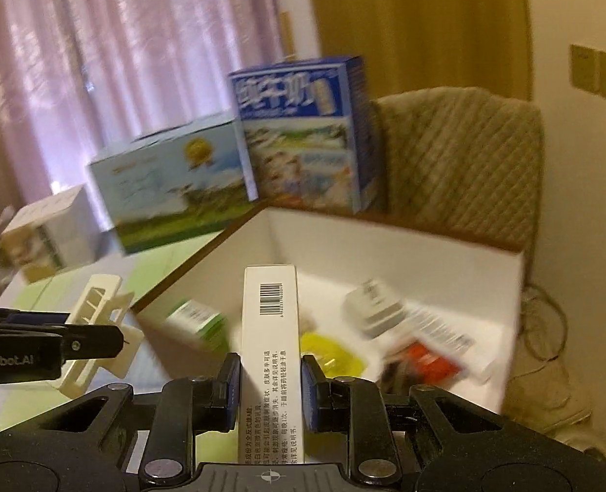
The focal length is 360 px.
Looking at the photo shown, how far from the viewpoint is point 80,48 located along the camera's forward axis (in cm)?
117.1

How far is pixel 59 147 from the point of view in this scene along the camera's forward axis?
1.392 m

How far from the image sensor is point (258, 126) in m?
0.635

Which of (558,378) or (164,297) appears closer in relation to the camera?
(164,297)

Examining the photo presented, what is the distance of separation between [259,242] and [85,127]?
1356mm

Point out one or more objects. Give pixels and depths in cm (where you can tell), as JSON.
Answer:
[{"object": "red-marked packet", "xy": [426, 358]}, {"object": "long white medicine box", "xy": [271, 324], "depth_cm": 14.6}, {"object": "green-white carton", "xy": [200, 324], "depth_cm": 30.8}, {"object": "padded chair", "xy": [460, 163], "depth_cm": 71.2}, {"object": "hair clip", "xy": [114, 305]}]

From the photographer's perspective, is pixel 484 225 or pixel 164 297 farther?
pixel 484 225

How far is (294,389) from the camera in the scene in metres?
0.125

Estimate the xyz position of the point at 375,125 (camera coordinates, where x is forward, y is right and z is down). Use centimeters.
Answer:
(65.9, 13.9, -22.9)

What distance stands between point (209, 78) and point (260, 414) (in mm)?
1514

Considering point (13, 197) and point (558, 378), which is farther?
point (13, 197)

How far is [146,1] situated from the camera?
1.156 meters

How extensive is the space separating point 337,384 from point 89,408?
0.220 ft

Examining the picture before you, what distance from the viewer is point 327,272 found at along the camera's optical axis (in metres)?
0.512

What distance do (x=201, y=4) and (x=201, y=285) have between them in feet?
4.316

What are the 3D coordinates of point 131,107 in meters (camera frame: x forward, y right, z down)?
(1.392, -0.729, -0.621)

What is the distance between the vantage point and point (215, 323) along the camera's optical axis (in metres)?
0.311

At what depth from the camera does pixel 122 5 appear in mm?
1135
